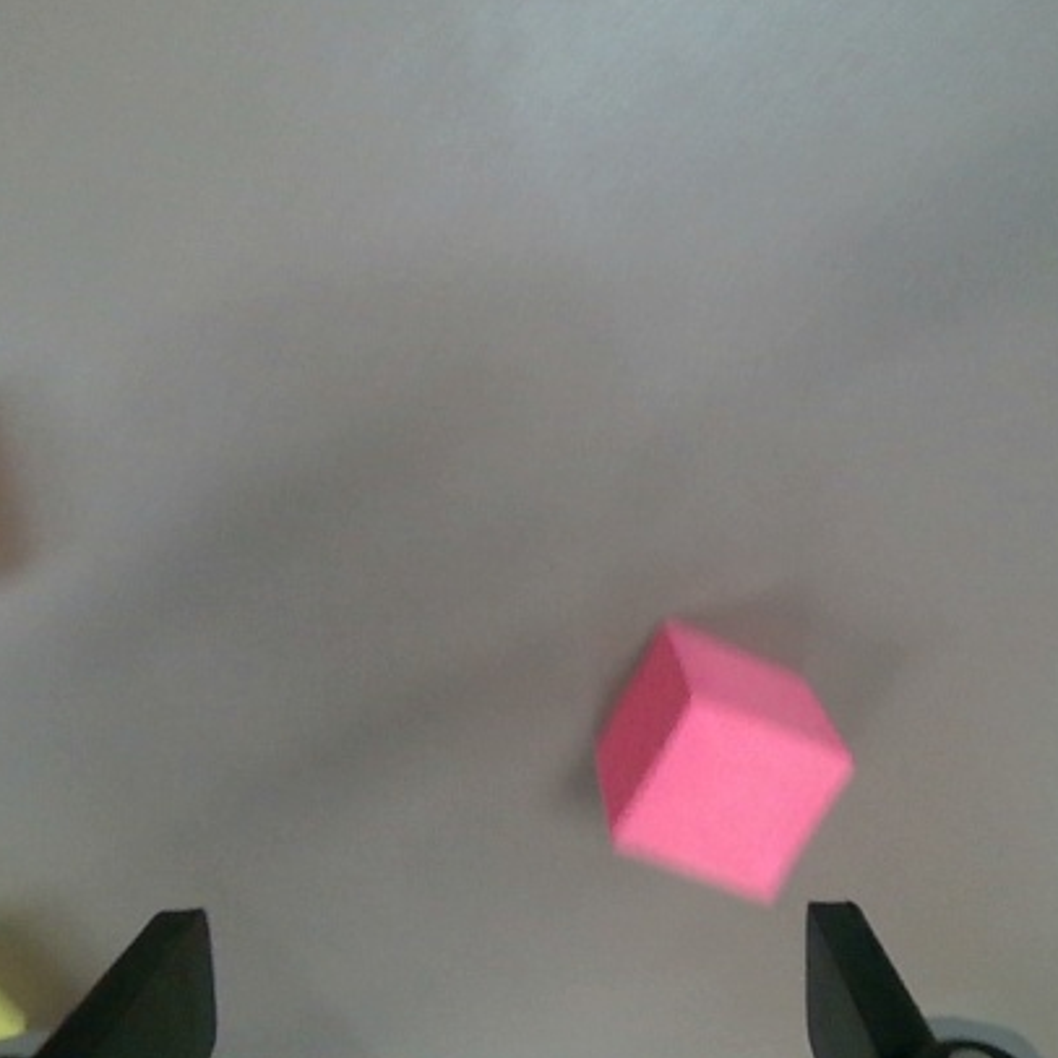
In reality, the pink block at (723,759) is eight centimetres wide.
